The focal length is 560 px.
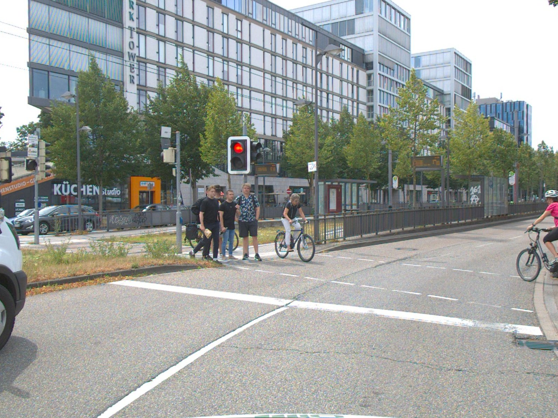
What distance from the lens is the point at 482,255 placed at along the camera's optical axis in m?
16.9

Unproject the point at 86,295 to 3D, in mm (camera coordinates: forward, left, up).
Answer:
(8494, 2915, -1245)

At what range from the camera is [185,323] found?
6.80 metres

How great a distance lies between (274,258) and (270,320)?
7.60 metres

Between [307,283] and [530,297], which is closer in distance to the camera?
[530,297]

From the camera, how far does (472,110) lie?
35.3 metres

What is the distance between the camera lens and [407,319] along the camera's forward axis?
24.3 ft

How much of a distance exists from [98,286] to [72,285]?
1.38 ft

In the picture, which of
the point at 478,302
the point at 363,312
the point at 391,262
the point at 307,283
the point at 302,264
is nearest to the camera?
the point at 363,312

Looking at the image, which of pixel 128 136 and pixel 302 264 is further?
pixel 128 136

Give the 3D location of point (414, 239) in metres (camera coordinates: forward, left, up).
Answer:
(22.95, -5.51, -1.18)

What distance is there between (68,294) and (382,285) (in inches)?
218

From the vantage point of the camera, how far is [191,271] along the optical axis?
1158cm

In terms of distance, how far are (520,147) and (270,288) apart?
48324mm

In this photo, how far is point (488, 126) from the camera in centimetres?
3609

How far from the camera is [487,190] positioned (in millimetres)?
37771

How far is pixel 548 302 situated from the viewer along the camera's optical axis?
9.07 meters

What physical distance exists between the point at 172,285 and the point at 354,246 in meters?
10.2

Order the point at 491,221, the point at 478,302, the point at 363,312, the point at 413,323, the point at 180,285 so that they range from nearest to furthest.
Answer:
1. the point at 413,323
2. the point at 363,312
3. the point at 478,302
4. the point at 180,285
5. the point at 491,221

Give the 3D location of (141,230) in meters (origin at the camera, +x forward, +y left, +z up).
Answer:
(27.38, 6.71, -0.98)

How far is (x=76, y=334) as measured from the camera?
607 cm

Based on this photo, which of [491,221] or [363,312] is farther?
[491,221]

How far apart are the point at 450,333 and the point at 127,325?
3.81m
